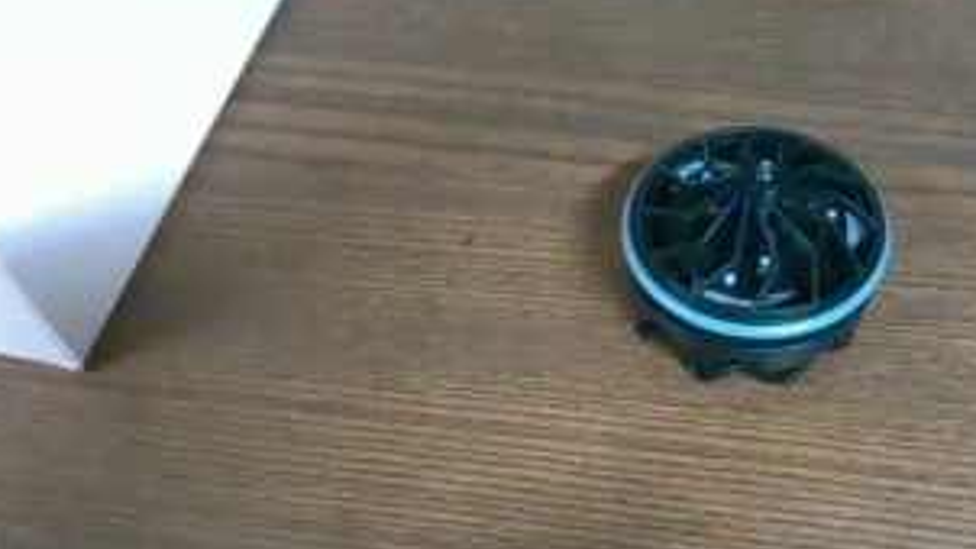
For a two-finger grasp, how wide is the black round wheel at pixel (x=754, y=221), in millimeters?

51 millimeters.

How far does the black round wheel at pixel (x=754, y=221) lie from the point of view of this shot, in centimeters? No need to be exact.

21 centimeters.

